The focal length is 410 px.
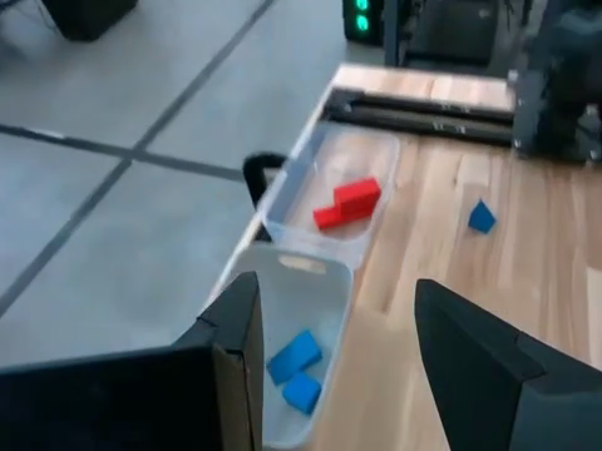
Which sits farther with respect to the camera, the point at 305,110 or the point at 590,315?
the point at 305,110

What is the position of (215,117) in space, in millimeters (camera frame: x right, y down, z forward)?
(-467, -596, 2281)

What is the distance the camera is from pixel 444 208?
22.57 inches

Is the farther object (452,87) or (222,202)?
(222,202)

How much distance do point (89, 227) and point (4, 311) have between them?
447 mm

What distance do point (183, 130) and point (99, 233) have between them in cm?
71.7

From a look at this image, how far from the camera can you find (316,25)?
9.107ft

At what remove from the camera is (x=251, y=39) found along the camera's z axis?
9.082 feet

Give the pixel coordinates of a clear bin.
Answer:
[329,278]

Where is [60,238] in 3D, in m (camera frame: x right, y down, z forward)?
(-1.046, 0.058, 1.854)

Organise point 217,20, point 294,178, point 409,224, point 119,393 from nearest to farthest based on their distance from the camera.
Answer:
point 119,393 < point 409,224 < point 294,178 < point 217,20

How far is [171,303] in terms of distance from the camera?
1561mm

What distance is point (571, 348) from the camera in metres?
0.42

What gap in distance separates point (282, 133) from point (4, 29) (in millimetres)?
2641

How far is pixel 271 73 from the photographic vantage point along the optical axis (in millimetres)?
2484

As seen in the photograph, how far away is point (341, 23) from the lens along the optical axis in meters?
2.75

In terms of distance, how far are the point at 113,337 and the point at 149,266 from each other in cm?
30.7

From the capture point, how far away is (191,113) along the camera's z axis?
7.627 feet
